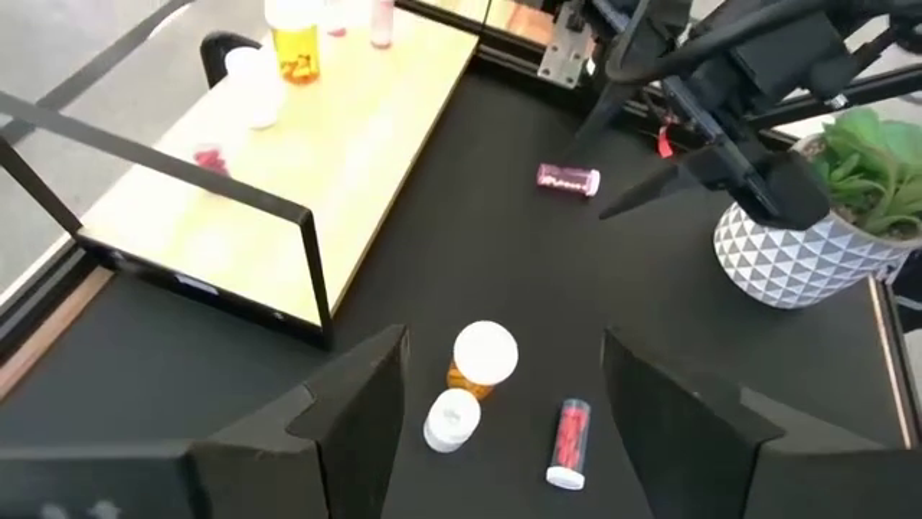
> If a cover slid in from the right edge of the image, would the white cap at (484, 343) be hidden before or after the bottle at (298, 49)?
before
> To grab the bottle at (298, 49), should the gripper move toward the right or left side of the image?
left
